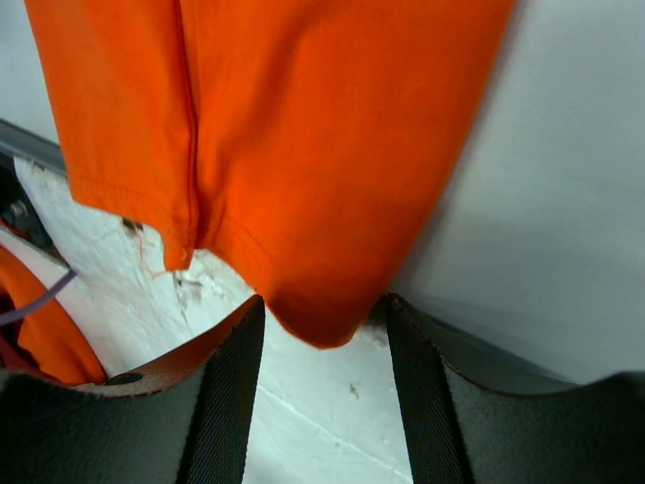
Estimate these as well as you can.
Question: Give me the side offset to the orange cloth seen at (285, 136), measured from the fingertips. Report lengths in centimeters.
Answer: 1.3 cm left

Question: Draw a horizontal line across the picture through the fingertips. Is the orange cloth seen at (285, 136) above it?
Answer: yes

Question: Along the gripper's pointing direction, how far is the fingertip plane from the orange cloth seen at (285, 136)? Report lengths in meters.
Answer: 0.030 m

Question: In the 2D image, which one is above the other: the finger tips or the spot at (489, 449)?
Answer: the finger tips

